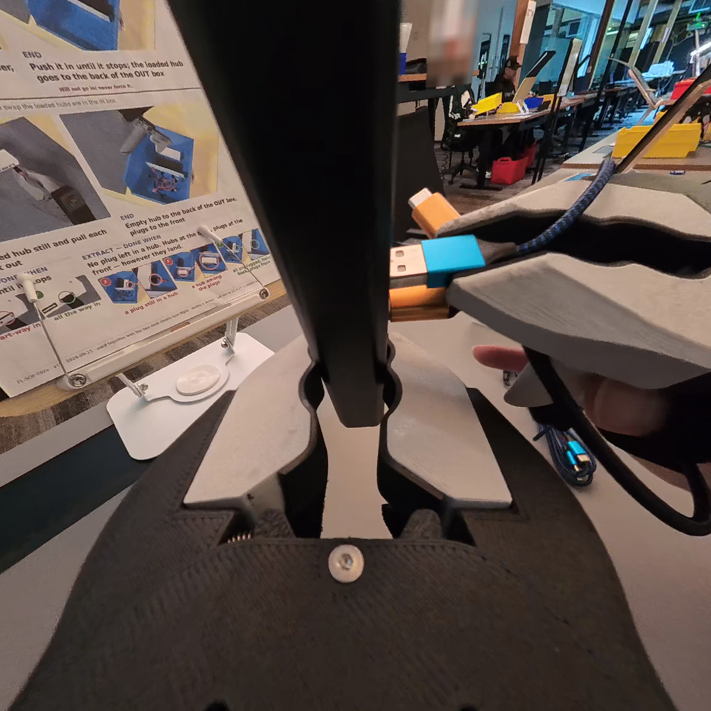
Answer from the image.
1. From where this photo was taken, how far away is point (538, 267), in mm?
About 68mm.
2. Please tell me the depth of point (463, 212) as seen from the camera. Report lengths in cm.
About 330.7cm.
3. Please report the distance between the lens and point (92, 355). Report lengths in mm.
About 269mm.
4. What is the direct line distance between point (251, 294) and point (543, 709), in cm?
About 36.6cm.
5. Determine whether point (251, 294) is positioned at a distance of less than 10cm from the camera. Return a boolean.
False
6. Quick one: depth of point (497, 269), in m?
About 0.072m.
